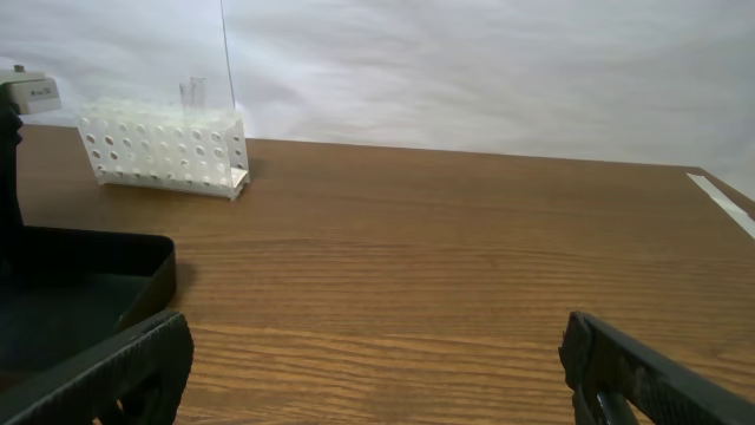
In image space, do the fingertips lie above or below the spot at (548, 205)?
Below.

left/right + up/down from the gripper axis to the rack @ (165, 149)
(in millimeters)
248 millimetres left / 68 millimetres down.

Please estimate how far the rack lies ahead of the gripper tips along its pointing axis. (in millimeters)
347 millimetres.

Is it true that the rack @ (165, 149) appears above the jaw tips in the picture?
Yes.

